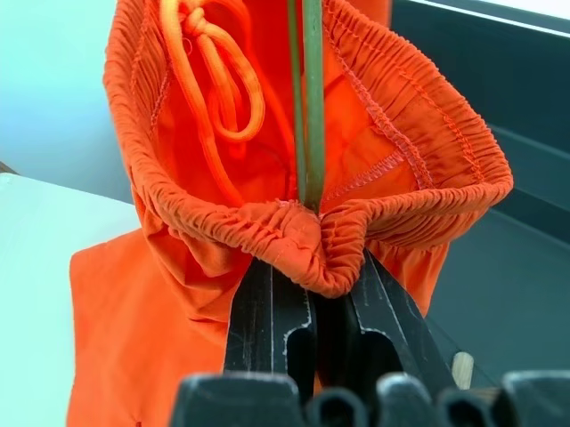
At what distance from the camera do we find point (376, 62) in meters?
0.12

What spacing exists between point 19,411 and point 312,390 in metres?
0.30

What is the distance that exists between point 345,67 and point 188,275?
8.5 cm

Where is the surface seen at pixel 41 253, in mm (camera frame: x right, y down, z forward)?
(-228, 39, 329)

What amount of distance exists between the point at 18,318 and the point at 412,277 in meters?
0.34

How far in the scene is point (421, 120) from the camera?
0.11 meters

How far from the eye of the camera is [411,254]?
92 millimetres

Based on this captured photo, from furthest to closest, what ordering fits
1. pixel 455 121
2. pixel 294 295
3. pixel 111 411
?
1. pixel 111 411
2. pixel 455 121
3. pixel 294 295

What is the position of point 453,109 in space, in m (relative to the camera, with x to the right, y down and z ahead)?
(0.051, -0.031, 0.103)

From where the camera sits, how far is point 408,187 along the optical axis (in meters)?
0.11

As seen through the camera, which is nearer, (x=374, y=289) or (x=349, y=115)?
(x=374, y=289)

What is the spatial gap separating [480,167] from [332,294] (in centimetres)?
6.2

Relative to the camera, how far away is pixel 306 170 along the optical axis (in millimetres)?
82

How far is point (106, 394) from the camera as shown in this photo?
229 millimetres

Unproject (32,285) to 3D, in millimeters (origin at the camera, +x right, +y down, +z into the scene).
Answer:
(-225, 66, 313)

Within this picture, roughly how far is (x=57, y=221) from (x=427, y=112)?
36.3 cm

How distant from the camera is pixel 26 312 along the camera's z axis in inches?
11.80

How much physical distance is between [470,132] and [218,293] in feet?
0.28

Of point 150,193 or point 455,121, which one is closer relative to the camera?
point 150,193

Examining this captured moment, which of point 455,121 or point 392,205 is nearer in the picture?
point 392,205

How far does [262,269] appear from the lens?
6.6cm

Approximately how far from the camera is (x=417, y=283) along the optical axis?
0.10 metres

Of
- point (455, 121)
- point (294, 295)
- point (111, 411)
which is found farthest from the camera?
point (111, 411)
